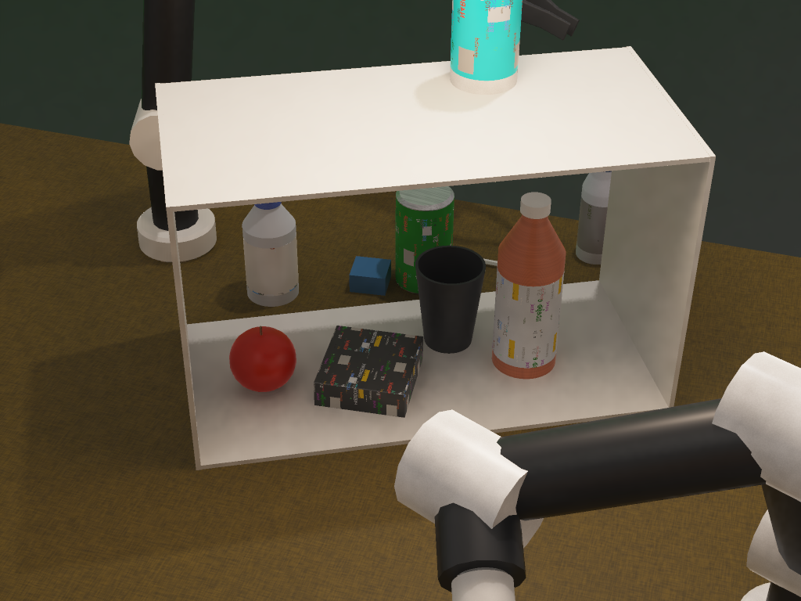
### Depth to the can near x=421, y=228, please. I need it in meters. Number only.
1.47

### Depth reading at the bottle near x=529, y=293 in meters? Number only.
1.33

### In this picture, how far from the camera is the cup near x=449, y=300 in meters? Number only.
1.38

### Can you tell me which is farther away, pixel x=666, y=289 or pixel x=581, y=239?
pixel x=581, y=239

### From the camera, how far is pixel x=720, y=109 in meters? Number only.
3.27

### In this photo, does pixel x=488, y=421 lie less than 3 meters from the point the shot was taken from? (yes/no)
yes

